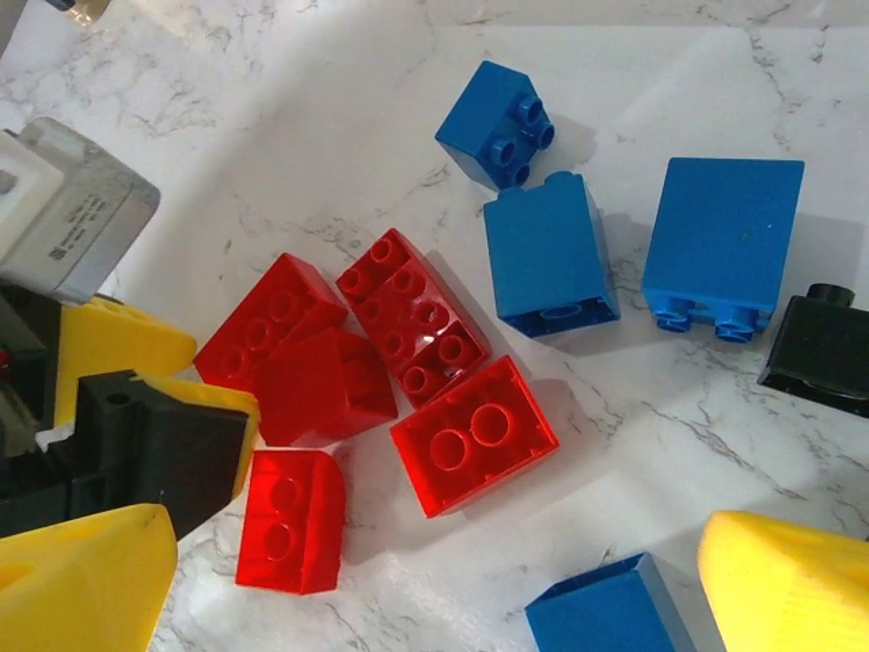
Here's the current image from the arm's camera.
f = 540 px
Q: What is the maximum extent of the blue brick at x=728, y=209?
A: 1.7 in.
Q: What is the distance between the camera and the blue brick at x=728, y=209?
A: 5.4 in.
